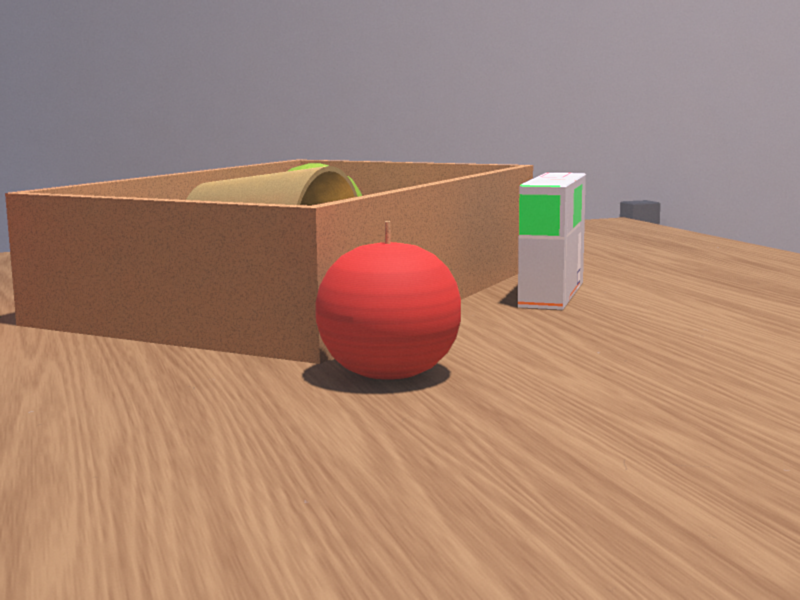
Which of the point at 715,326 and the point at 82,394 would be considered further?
the point at 715,326

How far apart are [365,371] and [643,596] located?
0.678 ft

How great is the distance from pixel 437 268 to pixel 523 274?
169 millimetres

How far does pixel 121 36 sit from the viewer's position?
187.12 inches

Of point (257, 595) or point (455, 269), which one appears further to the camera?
point (455, 269)

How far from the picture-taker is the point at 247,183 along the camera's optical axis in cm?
61.4

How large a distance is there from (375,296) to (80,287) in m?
0.201

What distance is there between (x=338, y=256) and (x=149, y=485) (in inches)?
7.34

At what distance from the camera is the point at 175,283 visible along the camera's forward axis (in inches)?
20.59

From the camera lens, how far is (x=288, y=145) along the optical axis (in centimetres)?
435.0

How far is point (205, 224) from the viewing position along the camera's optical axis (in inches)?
19.98

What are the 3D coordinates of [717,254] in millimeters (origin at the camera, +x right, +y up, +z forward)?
(249, 36, 806)

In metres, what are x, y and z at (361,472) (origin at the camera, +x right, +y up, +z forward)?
(-0.013, -0.059, 0.351)

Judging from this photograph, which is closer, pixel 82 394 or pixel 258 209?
pixel 82 394

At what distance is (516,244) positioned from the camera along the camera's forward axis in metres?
0.721

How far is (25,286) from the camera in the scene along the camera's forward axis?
572 millimetres

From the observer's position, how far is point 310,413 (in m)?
0.416
